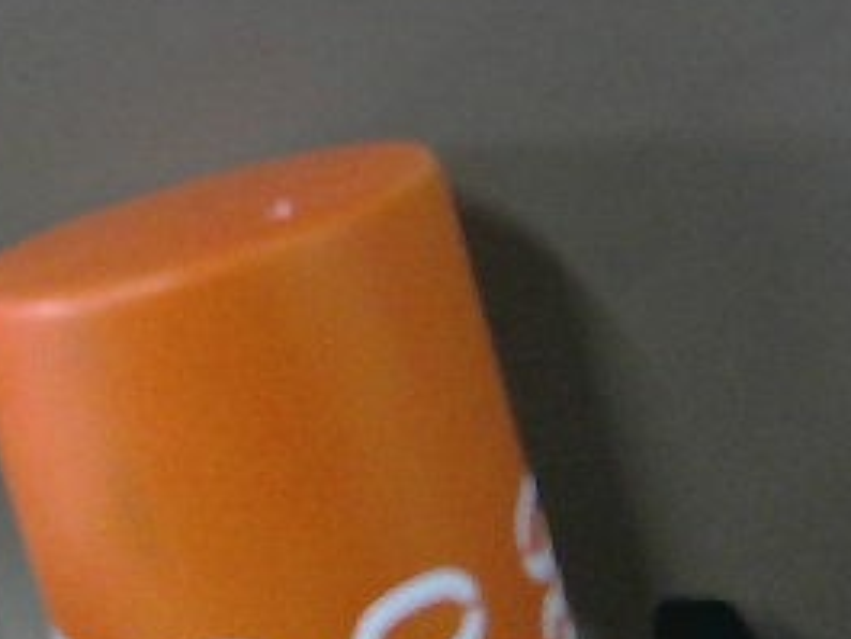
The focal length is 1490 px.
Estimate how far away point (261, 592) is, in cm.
11.5
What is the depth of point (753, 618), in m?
0.157
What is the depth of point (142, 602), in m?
0.118
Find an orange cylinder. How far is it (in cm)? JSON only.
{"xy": [277, 496], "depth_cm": 11.5}
